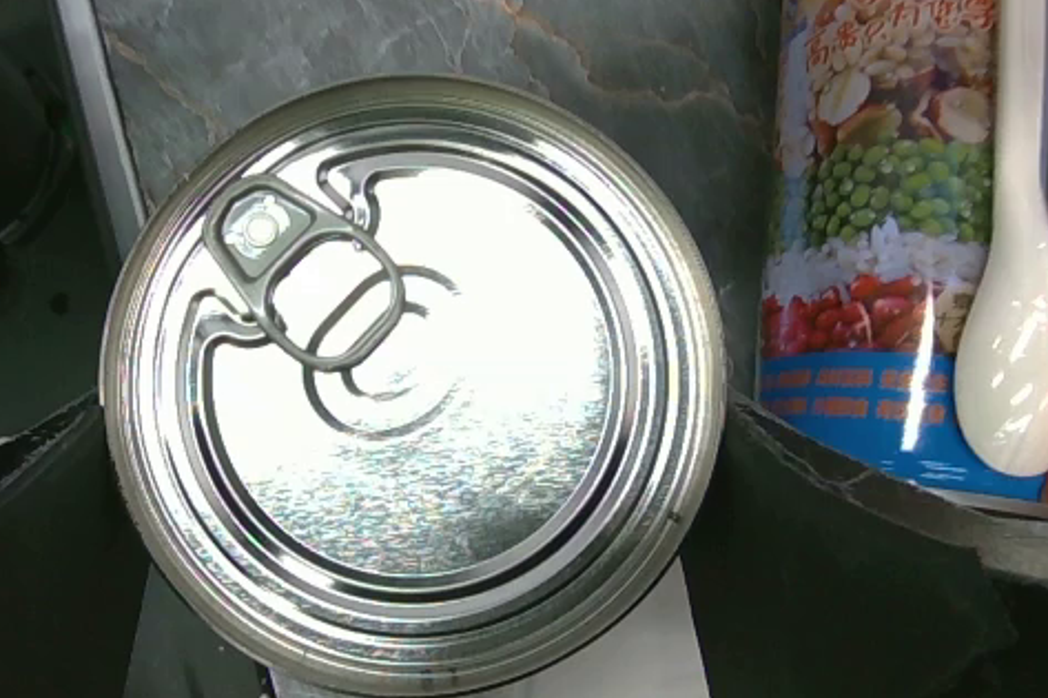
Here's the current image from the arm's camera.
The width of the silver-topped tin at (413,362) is 8 cm.
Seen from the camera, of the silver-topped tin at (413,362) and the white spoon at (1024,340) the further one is the white spoon.
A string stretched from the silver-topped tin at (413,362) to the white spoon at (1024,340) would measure 13 cm.
